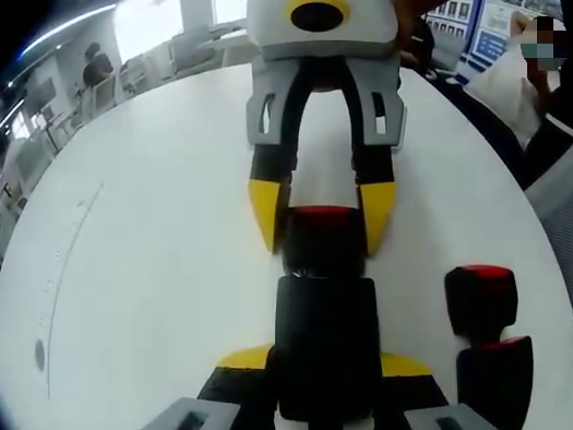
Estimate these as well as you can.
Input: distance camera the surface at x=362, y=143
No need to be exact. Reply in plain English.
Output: It's roughly 13 cm from the lens.
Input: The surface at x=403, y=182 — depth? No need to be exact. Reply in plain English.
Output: I'd estimate 20 cm.
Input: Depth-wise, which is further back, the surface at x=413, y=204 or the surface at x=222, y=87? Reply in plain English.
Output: The surface at x=222, y=87 is further.
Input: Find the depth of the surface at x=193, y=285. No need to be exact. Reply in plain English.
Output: The depth is 15 cm.
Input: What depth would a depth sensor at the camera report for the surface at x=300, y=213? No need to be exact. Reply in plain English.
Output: Maybe 15 cm.
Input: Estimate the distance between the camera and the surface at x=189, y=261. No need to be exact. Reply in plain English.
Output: 17 cm or so.
